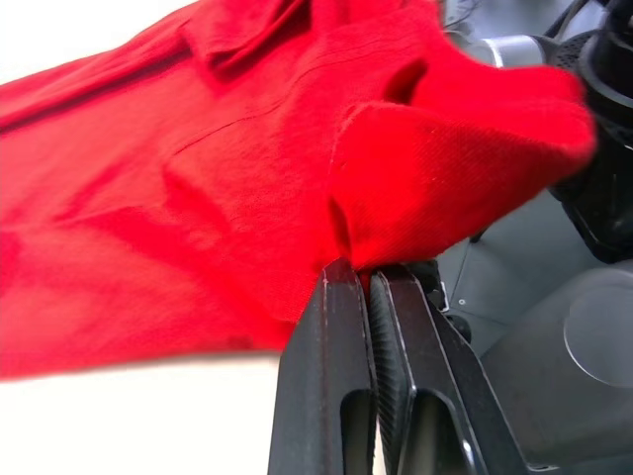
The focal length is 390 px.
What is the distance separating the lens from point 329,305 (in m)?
0.07

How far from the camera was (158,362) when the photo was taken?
13.5 cm

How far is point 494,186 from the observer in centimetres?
6.8

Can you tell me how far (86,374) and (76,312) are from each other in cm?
2.4

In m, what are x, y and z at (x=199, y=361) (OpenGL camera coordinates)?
(-0.039, -0.042, -0.130)

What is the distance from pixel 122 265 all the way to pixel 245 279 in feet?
0.21

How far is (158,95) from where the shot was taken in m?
0.21

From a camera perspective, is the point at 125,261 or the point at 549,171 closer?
the point at 549,171

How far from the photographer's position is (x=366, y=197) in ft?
0.26

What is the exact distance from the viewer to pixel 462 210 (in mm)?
73

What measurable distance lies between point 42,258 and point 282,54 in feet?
0.46

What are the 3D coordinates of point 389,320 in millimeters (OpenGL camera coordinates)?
(13, -15, -69)

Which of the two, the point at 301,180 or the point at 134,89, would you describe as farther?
the point at 134,89

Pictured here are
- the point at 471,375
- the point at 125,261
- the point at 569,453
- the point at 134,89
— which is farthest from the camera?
the point at 134,89

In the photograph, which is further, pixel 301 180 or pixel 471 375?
pixel 301 180

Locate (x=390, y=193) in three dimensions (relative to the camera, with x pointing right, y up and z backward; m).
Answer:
(0.014, 0.008, -0.074)

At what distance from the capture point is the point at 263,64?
0.605ft

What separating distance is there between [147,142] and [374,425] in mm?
179

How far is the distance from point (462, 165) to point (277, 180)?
6.7 cm

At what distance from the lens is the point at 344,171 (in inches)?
3.26

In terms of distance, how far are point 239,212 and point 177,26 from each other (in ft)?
0.54

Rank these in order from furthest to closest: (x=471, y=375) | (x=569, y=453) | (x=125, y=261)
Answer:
(x=125, y=261)
(x=569, y=453)
(x=471, y=375)

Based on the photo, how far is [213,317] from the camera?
0.409ft
